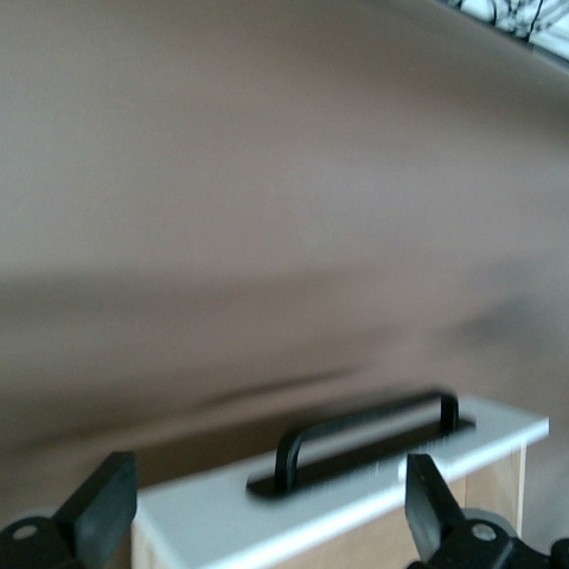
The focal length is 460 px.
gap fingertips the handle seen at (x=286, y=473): 123 millimeters
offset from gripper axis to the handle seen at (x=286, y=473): right 1 millimeter, down 59 millimeters
